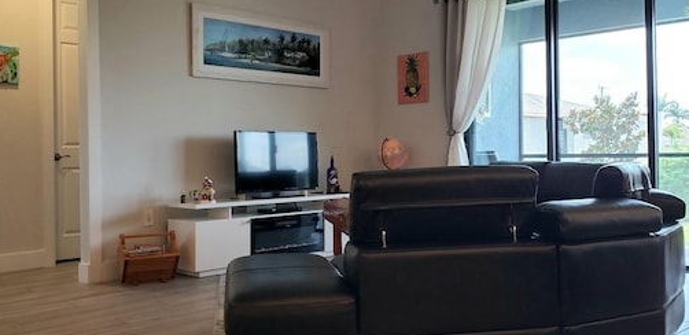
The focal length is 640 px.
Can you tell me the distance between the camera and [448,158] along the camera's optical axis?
5.71 m

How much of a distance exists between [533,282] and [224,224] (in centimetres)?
280

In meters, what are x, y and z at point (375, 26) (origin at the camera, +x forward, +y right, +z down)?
(6.30, 0.31, -1.40)

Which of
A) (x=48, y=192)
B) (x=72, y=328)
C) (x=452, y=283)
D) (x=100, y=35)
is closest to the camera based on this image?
(x=452, y=283)

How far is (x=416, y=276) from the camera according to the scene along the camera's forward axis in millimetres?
2148

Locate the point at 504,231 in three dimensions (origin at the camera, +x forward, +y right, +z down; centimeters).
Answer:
(226, 57, 23)

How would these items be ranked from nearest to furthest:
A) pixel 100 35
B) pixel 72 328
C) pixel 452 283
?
pixel 452 283 < pixel 72 328 < pixel 100 35

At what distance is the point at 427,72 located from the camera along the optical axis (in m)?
5.91

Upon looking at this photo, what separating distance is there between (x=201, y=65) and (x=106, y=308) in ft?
6.88

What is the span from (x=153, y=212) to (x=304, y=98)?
5.65 ft

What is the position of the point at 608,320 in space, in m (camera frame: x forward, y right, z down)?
(2.31, 0.97, 0.56)

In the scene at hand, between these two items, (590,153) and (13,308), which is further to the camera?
(590,153)

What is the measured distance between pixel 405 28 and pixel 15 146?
352 centimetres

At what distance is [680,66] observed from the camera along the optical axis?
15.0 ft

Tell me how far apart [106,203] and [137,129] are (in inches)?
22.5

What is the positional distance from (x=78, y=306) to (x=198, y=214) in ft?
4.12

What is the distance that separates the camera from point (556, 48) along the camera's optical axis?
5.15m

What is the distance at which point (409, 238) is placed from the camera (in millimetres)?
2216

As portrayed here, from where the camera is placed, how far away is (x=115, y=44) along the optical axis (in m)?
4.48

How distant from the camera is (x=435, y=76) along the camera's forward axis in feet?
19.2

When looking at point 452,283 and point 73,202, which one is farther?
point 73,202

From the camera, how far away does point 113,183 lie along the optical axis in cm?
449

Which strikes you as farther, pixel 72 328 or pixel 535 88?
pixel 535 88
